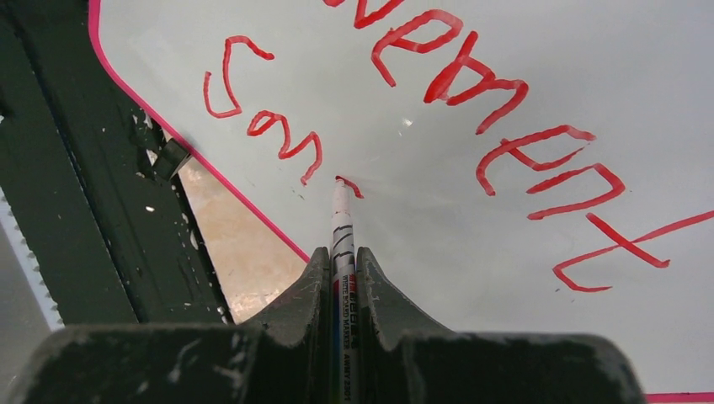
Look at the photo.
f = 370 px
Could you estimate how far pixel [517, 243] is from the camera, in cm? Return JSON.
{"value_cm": 16.0}
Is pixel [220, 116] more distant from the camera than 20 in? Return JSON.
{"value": false}
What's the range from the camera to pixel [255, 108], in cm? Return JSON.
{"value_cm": 18.2}
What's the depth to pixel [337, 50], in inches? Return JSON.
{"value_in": 5.7}
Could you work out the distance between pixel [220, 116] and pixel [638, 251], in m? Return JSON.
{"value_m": 0.203}
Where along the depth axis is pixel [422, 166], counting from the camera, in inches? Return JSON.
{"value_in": 6.2}
